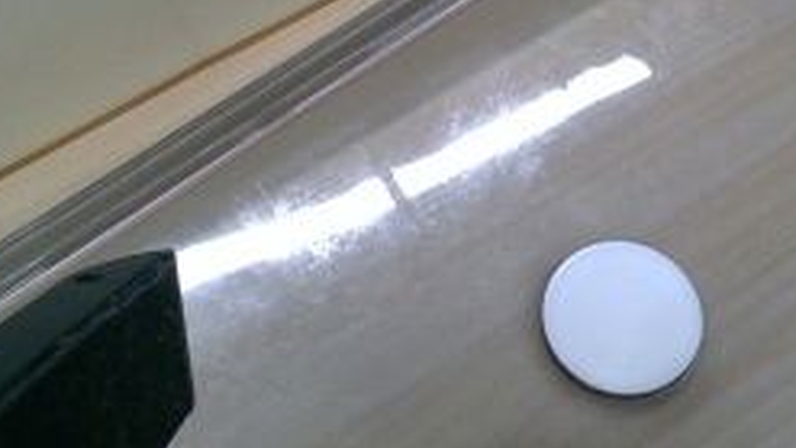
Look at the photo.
How wide does the white round disc at [620, 304] measure, in inches?
That'd be about 1.4 inches.

